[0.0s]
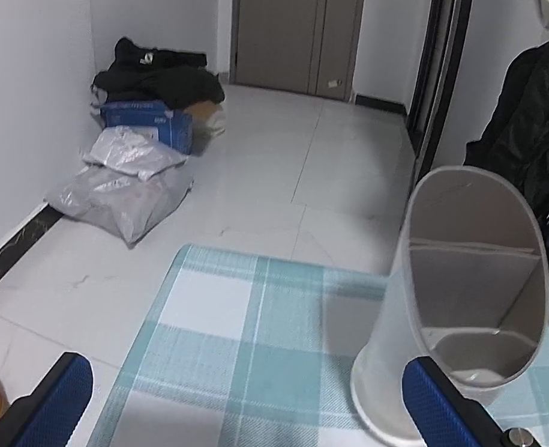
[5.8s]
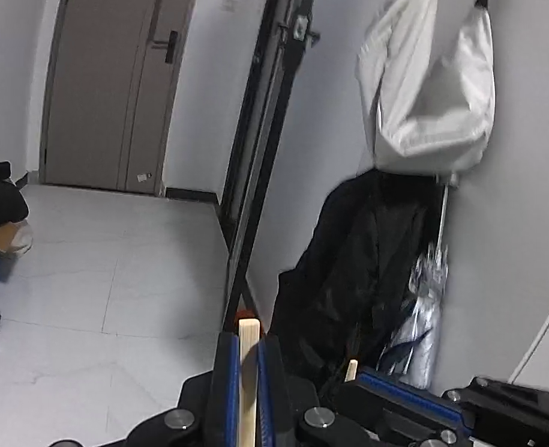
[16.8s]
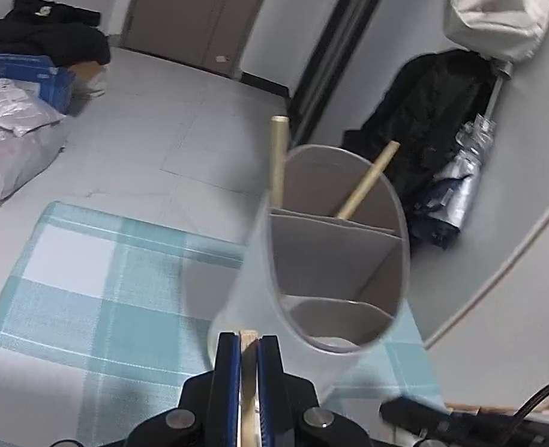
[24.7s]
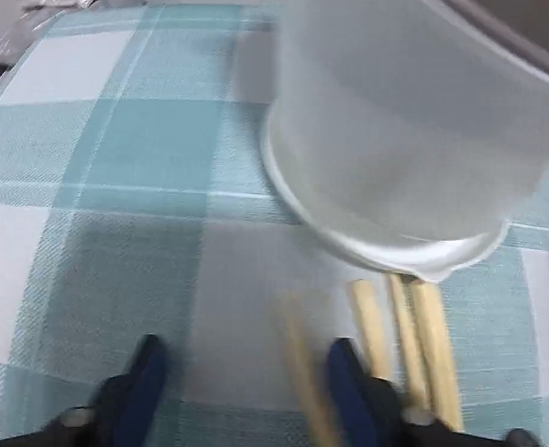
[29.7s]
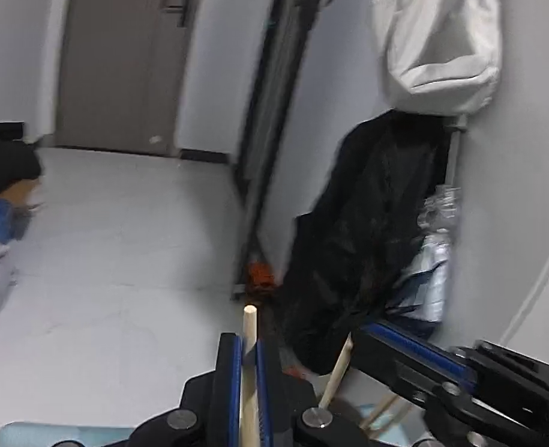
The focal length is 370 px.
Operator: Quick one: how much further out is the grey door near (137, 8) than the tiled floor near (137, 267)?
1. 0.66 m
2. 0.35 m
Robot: 1
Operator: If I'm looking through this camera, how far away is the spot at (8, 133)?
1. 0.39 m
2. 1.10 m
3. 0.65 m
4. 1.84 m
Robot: 2
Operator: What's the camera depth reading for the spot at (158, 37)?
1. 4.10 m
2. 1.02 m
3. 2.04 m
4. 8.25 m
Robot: 3
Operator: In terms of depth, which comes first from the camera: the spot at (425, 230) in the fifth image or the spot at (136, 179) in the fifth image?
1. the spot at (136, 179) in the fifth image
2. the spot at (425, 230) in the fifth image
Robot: 2
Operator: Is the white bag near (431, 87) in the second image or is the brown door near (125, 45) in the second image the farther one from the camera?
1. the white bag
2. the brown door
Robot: 2
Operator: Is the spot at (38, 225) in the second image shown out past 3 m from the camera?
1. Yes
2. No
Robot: 2
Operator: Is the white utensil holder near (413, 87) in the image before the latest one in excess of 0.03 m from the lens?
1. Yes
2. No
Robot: 1
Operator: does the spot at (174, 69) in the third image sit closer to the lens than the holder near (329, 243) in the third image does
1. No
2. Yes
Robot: 1
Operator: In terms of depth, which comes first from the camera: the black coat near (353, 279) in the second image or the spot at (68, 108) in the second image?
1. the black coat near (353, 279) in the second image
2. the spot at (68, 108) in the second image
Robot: 1
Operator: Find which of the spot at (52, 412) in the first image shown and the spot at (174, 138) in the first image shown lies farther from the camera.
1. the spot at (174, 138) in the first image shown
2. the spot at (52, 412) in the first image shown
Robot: 1
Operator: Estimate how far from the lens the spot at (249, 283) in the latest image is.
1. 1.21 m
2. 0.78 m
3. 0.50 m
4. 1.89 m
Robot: 1
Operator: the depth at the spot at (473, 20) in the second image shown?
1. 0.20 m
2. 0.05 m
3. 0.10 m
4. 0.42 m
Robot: 4
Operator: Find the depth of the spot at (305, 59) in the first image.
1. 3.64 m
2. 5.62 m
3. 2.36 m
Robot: 3
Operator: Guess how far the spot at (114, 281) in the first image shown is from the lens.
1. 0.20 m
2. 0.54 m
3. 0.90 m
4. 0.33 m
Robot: 3
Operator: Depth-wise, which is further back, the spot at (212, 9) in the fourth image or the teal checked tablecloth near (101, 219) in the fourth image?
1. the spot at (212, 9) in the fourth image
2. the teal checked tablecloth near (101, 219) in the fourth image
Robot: 1
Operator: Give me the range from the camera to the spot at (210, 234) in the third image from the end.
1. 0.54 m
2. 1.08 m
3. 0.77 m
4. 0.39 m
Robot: 2
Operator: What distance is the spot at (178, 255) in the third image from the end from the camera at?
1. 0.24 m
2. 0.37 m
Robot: 2
